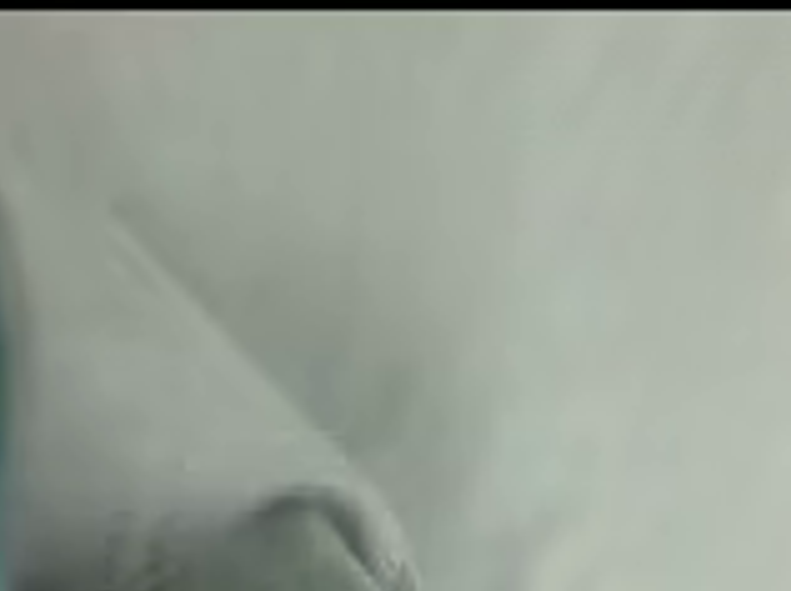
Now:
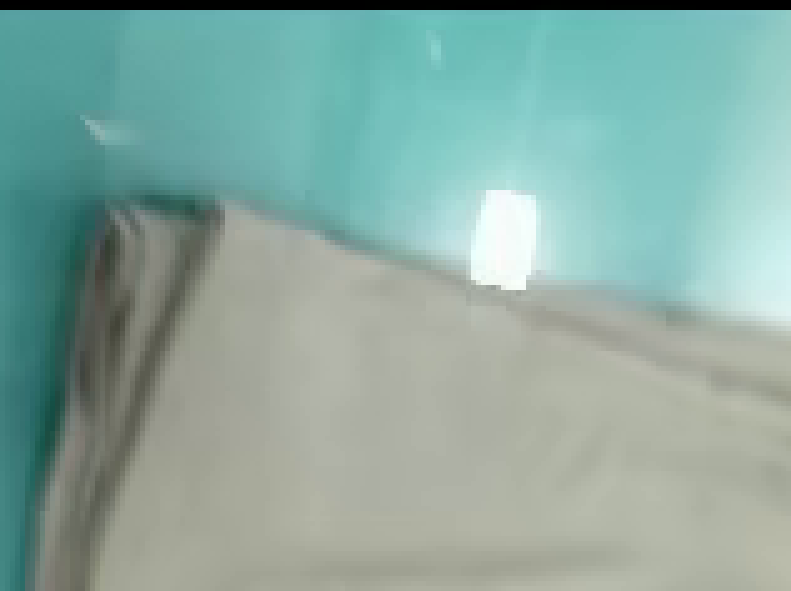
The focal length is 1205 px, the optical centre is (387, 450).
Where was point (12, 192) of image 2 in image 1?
out of view
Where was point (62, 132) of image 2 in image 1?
out of view
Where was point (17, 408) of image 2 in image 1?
out of view
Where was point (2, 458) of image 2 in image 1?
out of view
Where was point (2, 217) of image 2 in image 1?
out of view
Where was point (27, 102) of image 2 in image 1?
out of view
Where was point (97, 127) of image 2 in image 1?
out of view
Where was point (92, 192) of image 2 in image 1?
out of view
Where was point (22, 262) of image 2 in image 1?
out of view
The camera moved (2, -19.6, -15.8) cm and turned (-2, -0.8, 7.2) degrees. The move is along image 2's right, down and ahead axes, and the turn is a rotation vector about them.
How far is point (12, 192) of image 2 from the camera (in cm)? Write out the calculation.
Match in image 1: out of view, so can't triangulate
Depth ~ 25.9 cm
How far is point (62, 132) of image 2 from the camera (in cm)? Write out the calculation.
Match in image 1: out of view, so can't triangulate
Depth ~ 26.2 cm
